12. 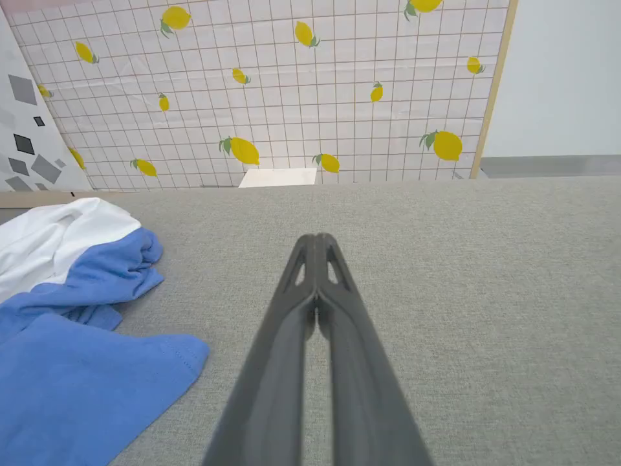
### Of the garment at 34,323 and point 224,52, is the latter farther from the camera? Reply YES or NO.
YES.

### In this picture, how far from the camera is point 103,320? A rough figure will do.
Approx. 26 cm.

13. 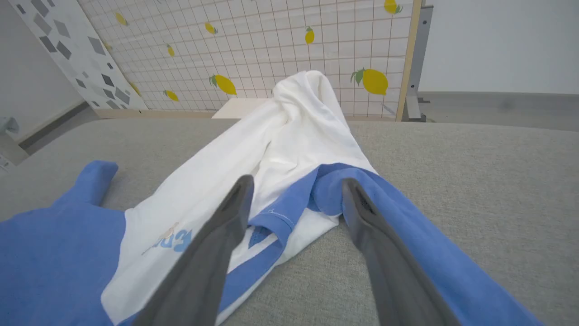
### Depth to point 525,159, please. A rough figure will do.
Approx. 23 cm.

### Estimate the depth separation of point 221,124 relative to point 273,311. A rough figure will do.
Approx. 23 cm.

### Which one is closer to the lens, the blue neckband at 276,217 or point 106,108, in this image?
The blue neckband at 276,217.

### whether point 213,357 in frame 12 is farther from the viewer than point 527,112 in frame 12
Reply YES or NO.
NO.

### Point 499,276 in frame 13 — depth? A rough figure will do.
Approx. 15 cm.

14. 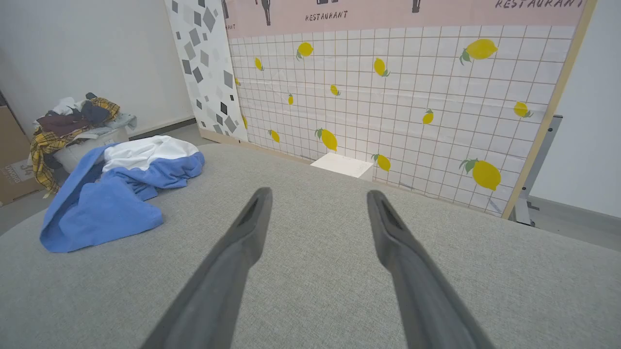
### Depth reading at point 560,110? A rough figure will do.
Approx. 70 cm.

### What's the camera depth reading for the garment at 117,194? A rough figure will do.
Approx. 35 cm.

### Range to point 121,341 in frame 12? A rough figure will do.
Approx. 21 cm.

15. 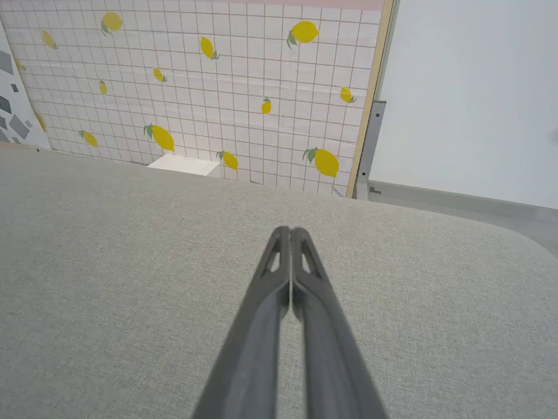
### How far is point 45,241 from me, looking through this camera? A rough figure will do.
Approx. 32 cm.

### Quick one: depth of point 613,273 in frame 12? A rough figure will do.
Approx. 28 cm.

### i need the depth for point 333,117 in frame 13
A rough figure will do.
Approx. 24 cm.

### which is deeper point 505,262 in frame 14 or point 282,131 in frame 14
Point 282,131 in frame 14.

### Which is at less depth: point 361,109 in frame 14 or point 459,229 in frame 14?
Point 459,229 in frame 14.

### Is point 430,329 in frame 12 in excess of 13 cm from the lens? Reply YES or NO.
YES.

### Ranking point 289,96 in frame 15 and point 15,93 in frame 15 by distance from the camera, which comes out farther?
Point 15,93 in frame 15.

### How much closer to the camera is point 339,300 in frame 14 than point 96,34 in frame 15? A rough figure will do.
65 cm.

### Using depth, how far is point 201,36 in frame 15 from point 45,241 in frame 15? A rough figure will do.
Approx. 74 cm.

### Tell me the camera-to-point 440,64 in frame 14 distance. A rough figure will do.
Approx. 71 cm.

